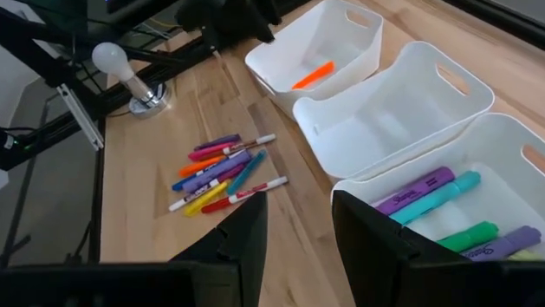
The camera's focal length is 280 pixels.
Prompt: I'd like to know the distance between the surface at (68, 243) and the surface at (527, 105).
Response: 79.4 inches

Prompt: Kindly provide the distance between the surface at (79, 195) and the surface at (22, 232).
Response: 16.3 inches

Prompt: Let me know the depth of the surface at (527, 105).
Response: 13.6 inches

Prompt: With the surface at (45, 74) as zero, what's the depth of the surface at (68, 243)?
Response: 40.7 inches

Prompt: Kindly provide the distance between the surface at (45, 74) and the surface at (309, 106).
Response: 21.5 inches

